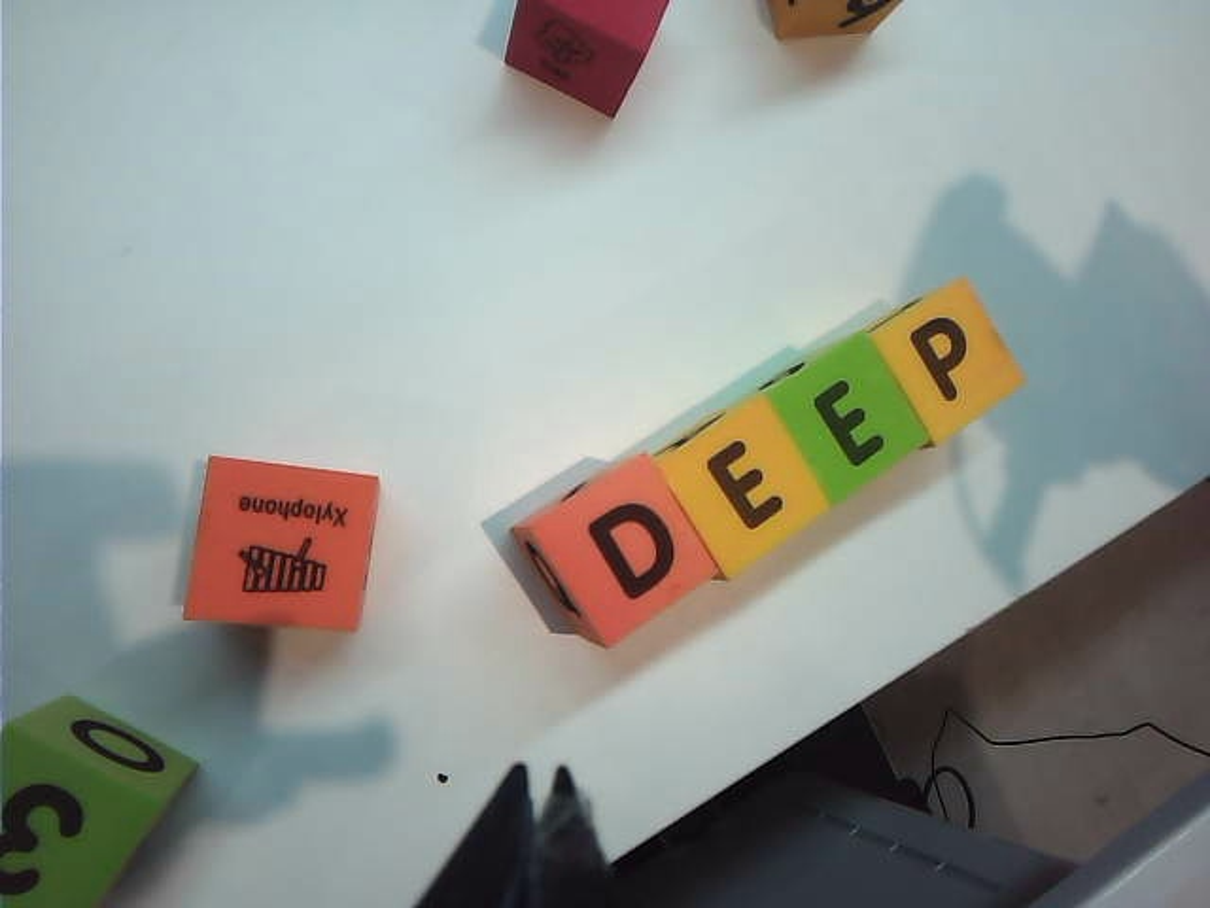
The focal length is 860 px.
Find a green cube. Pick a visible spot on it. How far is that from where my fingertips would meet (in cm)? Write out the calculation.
Where the fingertips would meet: pixel (537, 800), depth ~ 9.5 cm
Green cube: pixel (842, 405), depth ~ 32.5 cm
Forward = object depth - fingertip depth = 32.5 - 9.5 = 23.0 cm
Right of the fingertips ~ 9.3 cm
Down from the fingertips ~ -5.7 cm
Distance = sqrt(forward**2 + right**2 + down**2) = sqrt(23.0**2 + 9.3**2 + (-5.7)**2) = 25.5 cm
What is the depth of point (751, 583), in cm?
36.3
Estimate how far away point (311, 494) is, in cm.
27.4
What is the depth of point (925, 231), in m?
0.400
